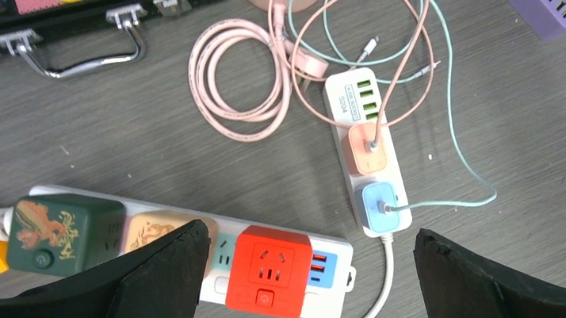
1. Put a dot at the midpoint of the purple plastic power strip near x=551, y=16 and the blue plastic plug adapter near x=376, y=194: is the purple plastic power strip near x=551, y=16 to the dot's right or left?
right
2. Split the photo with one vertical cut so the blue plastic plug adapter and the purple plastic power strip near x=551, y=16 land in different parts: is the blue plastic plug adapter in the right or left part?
left
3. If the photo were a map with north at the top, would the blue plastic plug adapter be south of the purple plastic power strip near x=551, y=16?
yes
